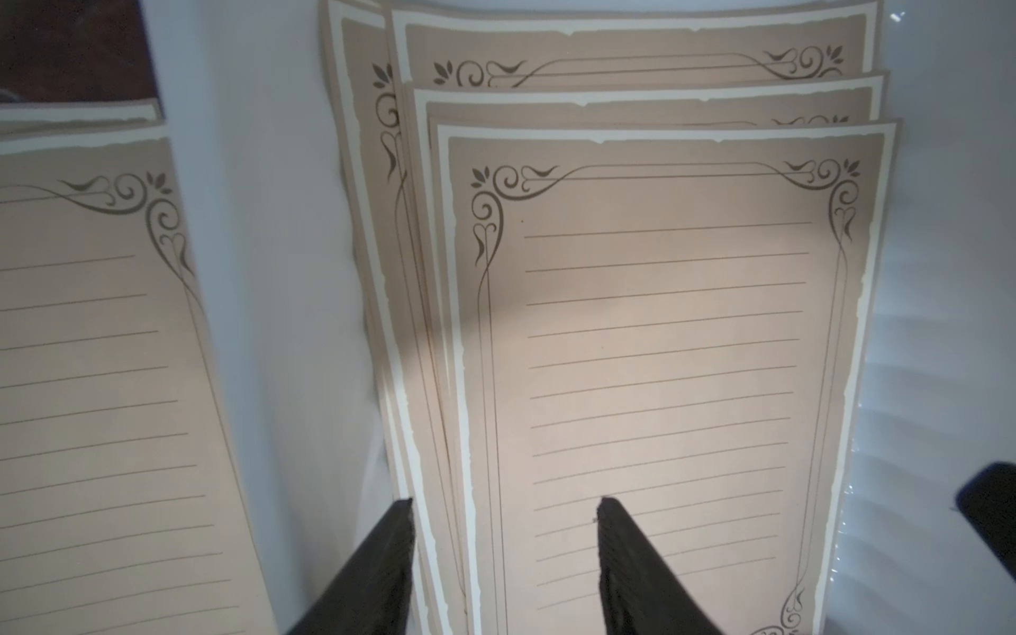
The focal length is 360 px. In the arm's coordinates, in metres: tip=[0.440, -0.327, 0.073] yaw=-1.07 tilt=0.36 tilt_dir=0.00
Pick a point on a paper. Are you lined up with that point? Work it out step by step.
Paper: at (661, 263)
Where the gripper would land: (483, 427)
Gap right in the picture ~ 0.073 m
Gap up in the picture ~ 0.061 m
Picture right, in the arm's axes = (cos(yaw), sin(yaw)) = (cos(-1.07), sin(-1.07)) = (0.480, -0.877)
Picture up, in the arm's axes = (-sin(yaw), cos(yaw)) = (0.877, 0.480)
Move = gap right * picture right + gap up * picture up = 0.073 * (0.480, -0.877) + 0.061 * (0.877, 0.480) = (0.089, -0.035) m
Goal = tip + move = (0.440, -0.327) + (0.089, -0.035) = (0.529, -0.362) m
Length of the move = sqrt(0.089**2 + (-0.035)**2) = 0.096 m
Lined up (within 0.02 m)? 0.096 >= 0.02, so no
